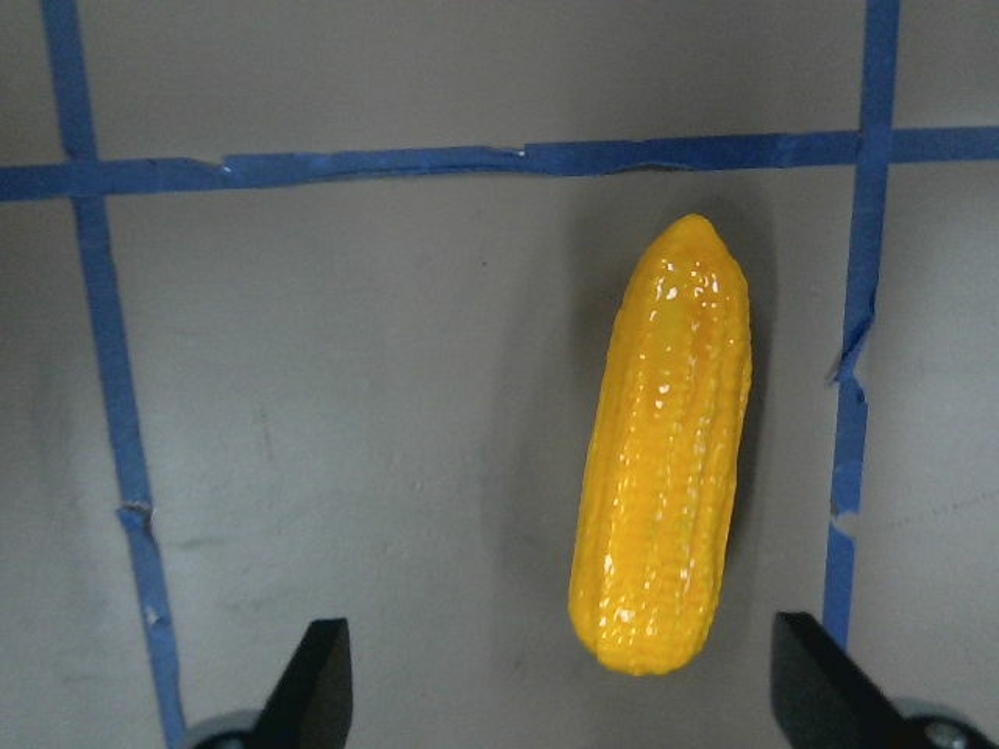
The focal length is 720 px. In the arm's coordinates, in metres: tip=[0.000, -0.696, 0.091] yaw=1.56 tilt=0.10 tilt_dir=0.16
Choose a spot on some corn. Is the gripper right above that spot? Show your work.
Corn: at (675, 390)
Going straight down, the gripper lands at: (535, 503)
Offset right in the picture ≈ 0.036 m
Offset up in the picture ≈ 0.046 m
Picture right, in the arm's axes = (cos(yaw), sin(yaw)) = (cos(1.56), sin(1.56)) = (0.011, 1.000)
Picture up, in the arm's axes = (-sin(yaw), cos(yaw)) = (-1.000, 0.011)
Move = offset right × picture right + offset up × picture up = 0.036 × (0.011, 1.000) + 0.046 × (-1.000, 0.011) = (-0.046, 0.037) m
Goal = tip + move = (0.000, -0.696) + (-0.046, 0.037) = (-0.046, -0.659) m
Distance to move = √((-0.046)² + 0.037²) = 0.059 m
Lined up (within 0.02 m)? 0.059 ≥ 0.02, so no
